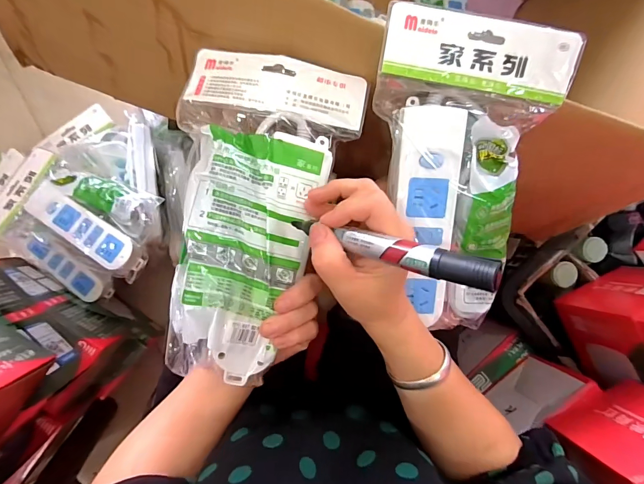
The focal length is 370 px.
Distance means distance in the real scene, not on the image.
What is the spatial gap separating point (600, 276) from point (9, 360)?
76.0cm

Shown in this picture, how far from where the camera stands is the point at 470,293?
0.35 meters

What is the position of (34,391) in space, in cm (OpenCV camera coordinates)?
(-32.6, 16.9, 42.4)

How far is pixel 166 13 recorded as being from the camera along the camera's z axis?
0.33m

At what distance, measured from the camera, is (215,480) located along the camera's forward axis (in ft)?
0.87

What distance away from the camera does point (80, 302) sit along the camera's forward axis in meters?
0.63

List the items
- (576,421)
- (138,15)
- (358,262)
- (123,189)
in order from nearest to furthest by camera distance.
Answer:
(358,262) < (138,15) < (576,421) < (123,189)

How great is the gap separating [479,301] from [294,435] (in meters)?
0.20

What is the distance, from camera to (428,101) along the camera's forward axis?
12.49 inches

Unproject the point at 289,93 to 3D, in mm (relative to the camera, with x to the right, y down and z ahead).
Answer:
(-28, -128, 320)

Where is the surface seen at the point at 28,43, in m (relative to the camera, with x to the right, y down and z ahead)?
(-0.318, -0.215, 0.405)

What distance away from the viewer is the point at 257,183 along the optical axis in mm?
299

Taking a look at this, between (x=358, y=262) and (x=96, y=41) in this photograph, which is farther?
(x=96, y=41)

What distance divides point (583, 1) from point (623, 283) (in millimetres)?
472

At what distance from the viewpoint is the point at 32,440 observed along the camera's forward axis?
1.677 feet

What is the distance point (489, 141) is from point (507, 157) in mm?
21

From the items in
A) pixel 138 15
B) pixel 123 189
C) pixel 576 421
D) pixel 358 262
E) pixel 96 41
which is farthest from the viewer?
pixel 123 189

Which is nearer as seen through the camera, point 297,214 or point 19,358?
point 297,214

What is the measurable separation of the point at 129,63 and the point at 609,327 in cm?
64.9

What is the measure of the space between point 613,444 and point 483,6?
31.41 inches

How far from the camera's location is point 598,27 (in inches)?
22.47

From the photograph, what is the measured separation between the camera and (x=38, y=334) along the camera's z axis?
48.4 centimetres

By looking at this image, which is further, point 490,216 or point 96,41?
point 96,41
